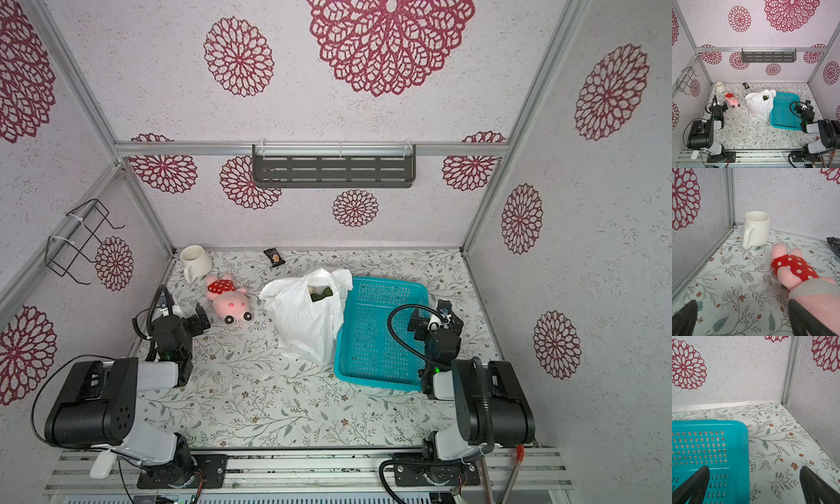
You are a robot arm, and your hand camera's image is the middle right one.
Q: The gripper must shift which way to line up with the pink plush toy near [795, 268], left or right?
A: Right.
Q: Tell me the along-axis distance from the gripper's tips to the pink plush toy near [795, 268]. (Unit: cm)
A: Approximately 8.5 centimetres.
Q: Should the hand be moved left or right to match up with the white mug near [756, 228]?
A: Right.
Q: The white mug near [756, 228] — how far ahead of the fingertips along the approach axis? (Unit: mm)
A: Approximately 214 millimetres.
